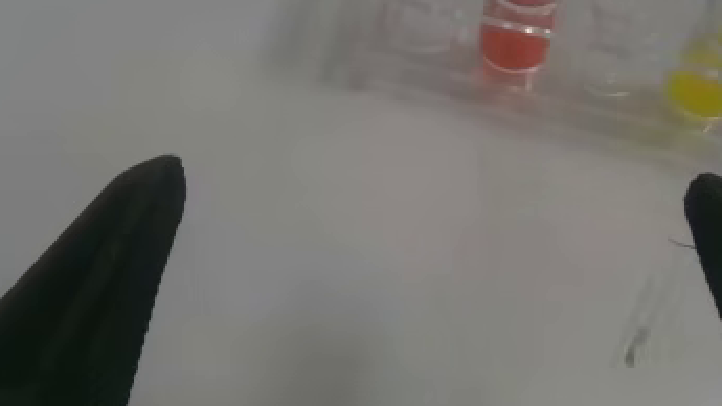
Question: What's the distance to point 7,68 from the camera position?
a. 32.5 centimetres
b. 120.1 centimetres
c. 16.9 centimetres
d. 62.5 centimetres
Answer: a. 32.5 centimetres

Question: At what distance from the camera does point 262,319 appear?
a. 46.1 centimetres
b. 79.3 centimetres
c. 26.8 centimetres
Answer: c. 26.8 centimetres

Question: Given point 350,308 and point 145,224, return the one farther from the camera.
a. point 145,224
b. point 350,308
Answer: b. point 350,308

Question: I want to know how far point 407,227 is from the camera.
a. 19.1 centimetres
b. 27.7 centimetres
Answer: b. 27.7 centimetres

Question: How far from the camera would you say point 599,379 is?
a. 24.8 centimetres
b. 9.5 centimetres
c. 15.3 centimetres
Answer: a. 24.8 centimetres

Question: How far away from the viewer does point 718,369 sit?
a. 101.6 centimetres
b. 49.9 centimetres
c. 24.5 centimetres
d. 206.9 centimetres
Answer: c. 24.5 centimetres

Question: Point 407,227 and point 7,68: distance?
a. 41.6 centimetres
b. 20.6 centimetres
Answer: b. 20.6 centimetres

